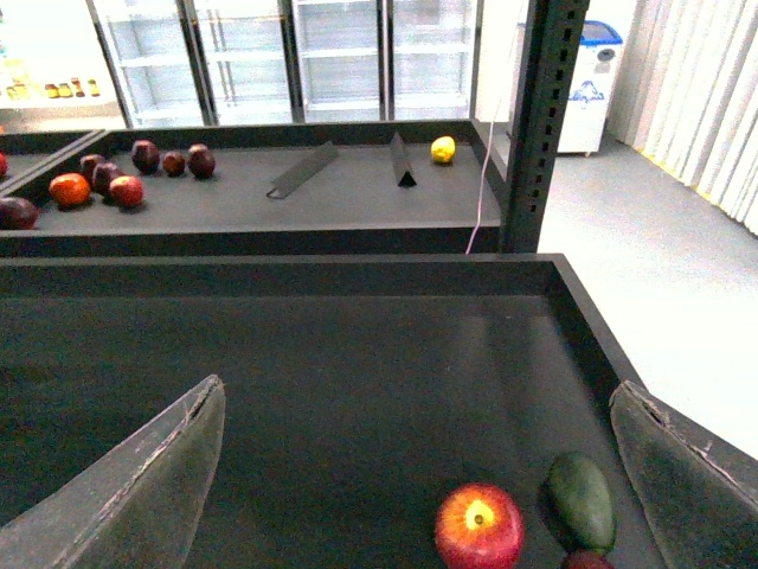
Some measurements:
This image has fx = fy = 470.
In this image, is the apple less than 60 cm from the tips of the fingers?
yep
Still short of the green fruit after the jaws advance 30 cm straight ahead?
nope
How should the TCP move vertically in its camera image, up or down, to point straight at the green fruit?
down
